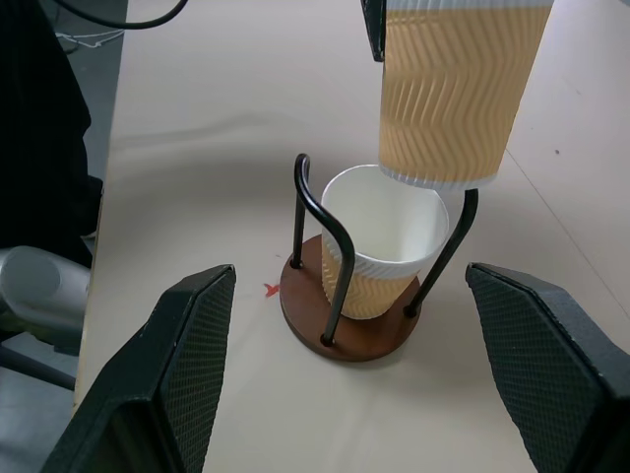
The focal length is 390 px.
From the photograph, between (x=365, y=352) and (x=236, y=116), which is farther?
(x=236, y=116)

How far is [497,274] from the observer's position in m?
0.090

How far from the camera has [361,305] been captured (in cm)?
24.7

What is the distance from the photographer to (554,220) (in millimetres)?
346

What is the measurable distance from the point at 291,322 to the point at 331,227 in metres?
0.111

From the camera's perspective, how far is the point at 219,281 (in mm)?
89

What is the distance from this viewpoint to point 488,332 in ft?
0.303

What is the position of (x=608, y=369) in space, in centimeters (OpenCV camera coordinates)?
(4.7, 2.1, 6.0)

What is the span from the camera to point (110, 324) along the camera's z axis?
265 millimetres

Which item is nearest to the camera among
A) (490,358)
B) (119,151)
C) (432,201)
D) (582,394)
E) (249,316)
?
(582,394)

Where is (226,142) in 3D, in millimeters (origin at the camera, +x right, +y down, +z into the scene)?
(-80, -91, 372)

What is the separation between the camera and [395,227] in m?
0.259

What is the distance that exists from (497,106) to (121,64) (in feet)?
1.397

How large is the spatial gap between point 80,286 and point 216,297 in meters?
0.446

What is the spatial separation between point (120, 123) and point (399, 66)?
323mm

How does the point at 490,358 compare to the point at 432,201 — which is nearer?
the point at 490,358

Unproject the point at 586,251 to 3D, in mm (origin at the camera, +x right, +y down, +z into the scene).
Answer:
(234, 12, 327)

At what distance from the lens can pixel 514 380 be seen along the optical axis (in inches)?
3.18

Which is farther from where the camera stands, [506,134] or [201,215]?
[201,215]

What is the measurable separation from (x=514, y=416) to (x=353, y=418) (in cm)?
17.8

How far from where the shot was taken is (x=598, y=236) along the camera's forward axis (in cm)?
33.8

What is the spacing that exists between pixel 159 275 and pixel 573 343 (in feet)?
0.898

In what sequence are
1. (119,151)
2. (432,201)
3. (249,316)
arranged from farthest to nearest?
(119,151)
(249,316)
(432,201)
